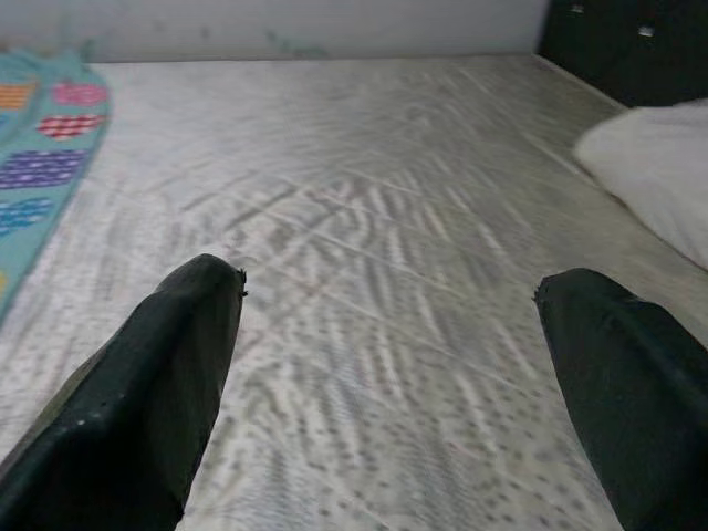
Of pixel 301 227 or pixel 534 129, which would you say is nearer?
pixel 301 227

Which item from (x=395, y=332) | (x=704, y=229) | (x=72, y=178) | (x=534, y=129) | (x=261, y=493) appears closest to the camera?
(x=261, y=493)

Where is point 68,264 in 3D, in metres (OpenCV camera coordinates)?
(-0.387, 0.004, 0.603)

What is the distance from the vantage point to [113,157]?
32.89 inches

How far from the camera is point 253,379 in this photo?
1.557 feet

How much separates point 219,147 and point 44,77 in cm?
56.5

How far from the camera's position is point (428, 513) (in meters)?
0.380

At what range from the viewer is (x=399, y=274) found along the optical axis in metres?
0.608

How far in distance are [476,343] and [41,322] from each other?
1.683 ft

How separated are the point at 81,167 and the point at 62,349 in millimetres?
435

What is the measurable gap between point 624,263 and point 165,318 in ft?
2.362

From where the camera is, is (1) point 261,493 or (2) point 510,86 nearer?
(1) point 261,493

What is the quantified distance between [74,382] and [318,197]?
70.5 cm

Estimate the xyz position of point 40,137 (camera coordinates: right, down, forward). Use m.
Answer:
(-0.615, -0.244, 0.873)

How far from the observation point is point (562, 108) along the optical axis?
1.099 meters

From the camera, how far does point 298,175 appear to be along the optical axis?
0.805 m

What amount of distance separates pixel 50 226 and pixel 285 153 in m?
0.413

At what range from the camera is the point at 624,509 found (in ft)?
0.247

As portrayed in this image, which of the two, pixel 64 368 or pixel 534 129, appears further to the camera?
pixel 534 129

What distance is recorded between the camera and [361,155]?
0.873 metres

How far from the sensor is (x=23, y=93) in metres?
1.003

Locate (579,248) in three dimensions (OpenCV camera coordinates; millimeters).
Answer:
(341, -21, 675)

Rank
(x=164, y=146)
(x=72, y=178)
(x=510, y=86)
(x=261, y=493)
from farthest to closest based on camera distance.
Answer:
1. (x=510, y=86)
2. (x=164, y=146)
3. (x=72, y=178)
4. (x=261, y=493)
